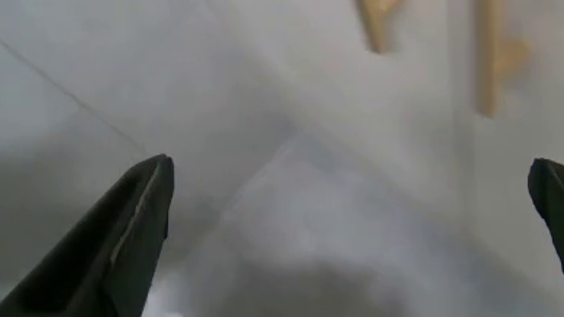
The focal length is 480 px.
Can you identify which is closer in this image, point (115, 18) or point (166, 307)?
point (115, 18)

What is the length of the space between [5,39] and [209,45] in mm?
243

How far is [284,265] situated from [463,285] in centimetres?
33.1

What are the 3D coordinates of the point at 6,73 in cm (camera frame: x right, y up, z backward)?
(-29.7, 9.2, -54.9)

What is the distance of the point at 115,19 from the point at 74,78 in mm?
86

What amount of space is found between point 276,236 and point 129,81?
43.3 cm

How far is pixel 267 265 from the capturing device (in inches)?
36.37

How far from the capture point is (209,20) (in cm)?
65.7

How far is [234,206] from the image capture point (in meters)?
0.922

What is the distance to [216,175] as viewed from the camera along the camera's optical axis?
845mm

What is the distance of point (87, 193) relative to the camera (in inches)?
27.99

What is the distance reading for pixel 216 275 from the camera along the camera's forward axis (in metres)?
0.974

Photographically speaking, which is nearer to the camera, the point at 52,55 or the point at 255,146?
the point at 52,55

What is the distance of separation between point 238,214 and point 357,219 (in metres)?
0.239

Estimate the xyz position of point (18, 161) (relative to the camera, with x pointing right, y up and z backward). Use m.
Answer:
(-0.325, -0.005, -0.621)

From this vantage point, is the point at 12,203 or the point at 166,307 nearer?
the point at 12,203

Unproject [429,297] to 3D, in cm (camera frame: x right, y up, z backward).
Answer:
(24.4, -22.9, -75.4)

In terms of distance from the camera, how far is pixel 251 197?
0.938m

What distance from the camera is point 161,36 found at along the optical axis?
63.3 cm

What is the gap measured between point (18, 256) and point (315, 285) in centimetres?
47.3

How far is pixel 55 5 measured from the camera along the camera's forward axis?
541mm
